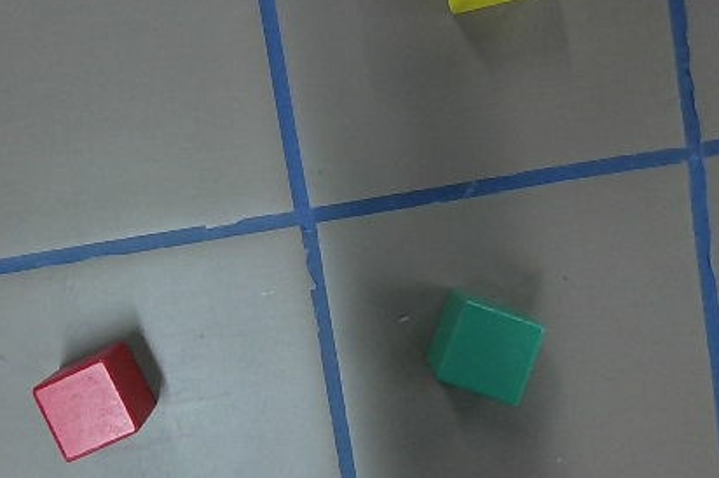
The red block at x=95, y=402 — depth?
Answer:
0.47 m
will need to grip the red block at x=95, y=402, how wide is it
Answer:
0.06 m
